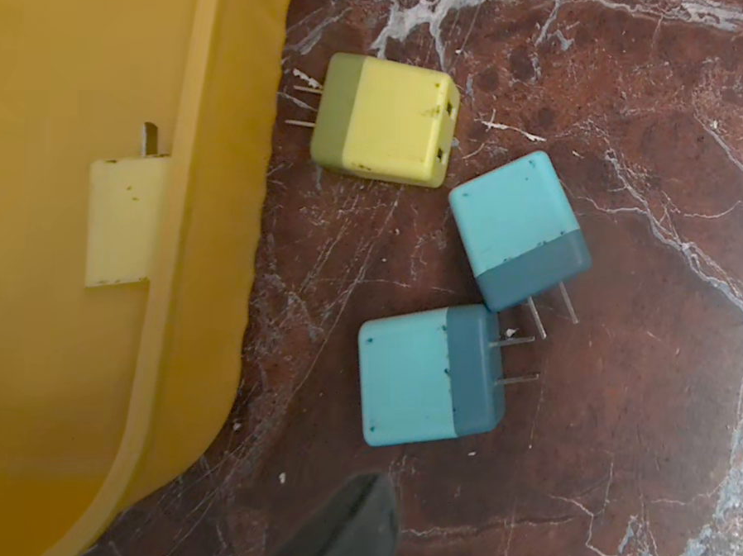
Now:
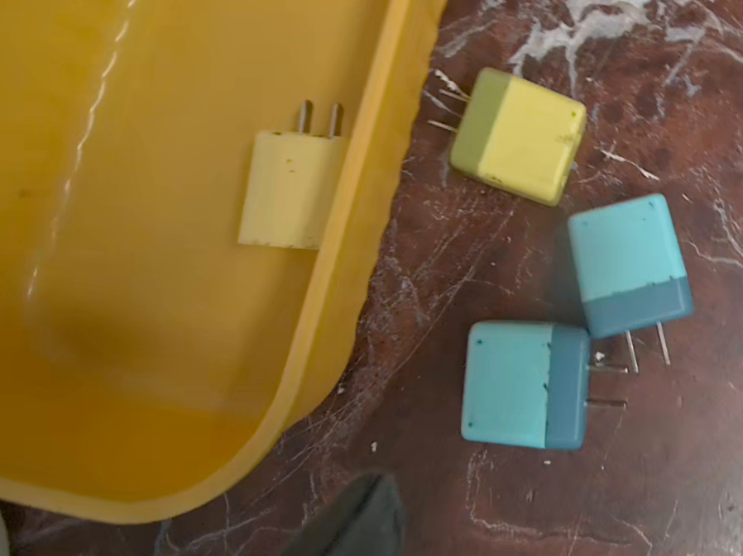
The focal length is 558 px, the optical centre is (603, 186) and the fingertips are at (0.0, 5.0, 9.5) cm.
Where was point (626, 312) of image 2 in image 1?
[523, 278]
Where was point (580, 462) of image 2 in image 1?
[505, 446]
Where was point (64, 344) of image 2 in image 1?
out of view
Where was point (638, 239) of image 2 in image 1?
[523, 201]
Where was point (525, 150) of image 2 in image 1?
[389, 131]
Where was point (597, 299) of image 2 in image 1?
[489, 271]
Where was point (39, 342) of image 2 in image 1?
out of view
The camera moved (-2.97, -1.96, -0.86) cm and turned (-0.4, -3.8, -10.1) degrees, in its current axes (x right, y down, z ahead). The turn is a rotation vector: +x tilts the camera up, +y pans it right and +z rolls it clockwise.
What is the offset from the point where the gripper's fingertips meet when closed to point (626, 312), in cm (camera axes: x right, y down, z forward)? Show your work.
In image 1: (523, 278)
Lens distortion: small
Corrected for the turn = (523, 278) rotated by (0.4, 3.8, 10.1) degrees = (546, 261)
Shift in x = 546 - 626 = -80 px
Pixels from centre = 546 - 603 = -57 px
Depth = (focal length · move right - pixels from centre · move ahead) / shift = (558 · (-2.97) - (-57) · (-0.86)) / (-80) = (-1657.26 - 49.02) / (-80) = -1706.28 / (-80) = 21.3 cm
Right of the camera ≈ 0.9 cm
Down from the camera ≈ 4.6 cm
From the fingertips = (right, down, depth) - fingertips = (0.9, 4.6, 21.3) - (0.0, 5.0, 9.5) = (0.9, -0.4, 11.8) cm
Between the fingers? no
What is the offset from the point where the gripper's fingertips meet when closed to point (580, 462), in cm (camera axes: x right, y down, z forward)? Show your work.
In image 1: (505, 446)
Lens distortion: small
Corrected for the turn = (505, 446) rotated by (0.4, 3.8, 10.1) degrees = (500, 421)
Shift in x = 500 - 580 = -80 px
Pixels from centre = 500 - 603 = -103 px
Depth = (focal length · move right - pixels from centre · move ahead) / shift = (558 · (-2.97) - (-103) · (-0.86)) / (-80) = (-1657.26 - 88.58) / (-80) = -1745.84 / (-80) = 21.8 cm
Right of the camera ≈ -0.9 cm
Down from the camera ≈ 10.2 cm
From the fingertips = (right, down, depth) - fingertips = (-0.9, 10.2, 21.8) - (0.0, 5.0, 9.5) = (-0.9, 5.2, 12.3) cm
Between the fingers? no
